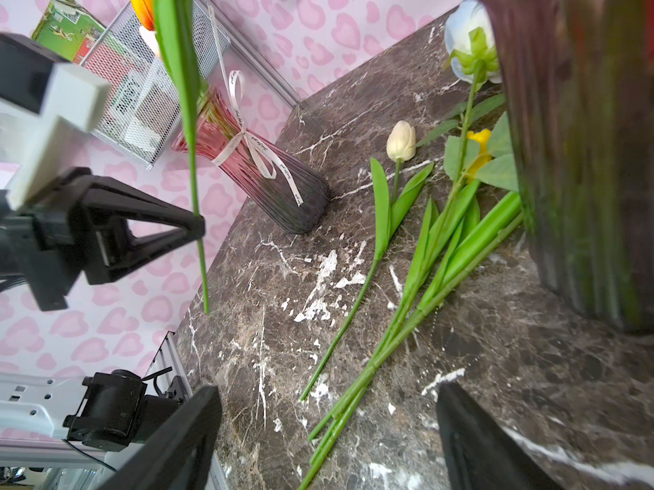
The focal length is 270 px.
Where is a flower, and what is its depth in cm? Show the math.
Location: (401, 143)
Endpoints: (400, 120), (400, 160)
Apparent size = 160 - 120 = 40 px
True size ~ 4.8 cm
Distance from the camera = focal length * true size / apparent size = 270 * 4.8 / 40 = 32.4 cm
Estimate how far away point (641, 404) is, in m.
0.140
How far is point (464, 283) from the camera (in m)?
0.232
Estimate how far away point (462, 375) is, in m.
0.203
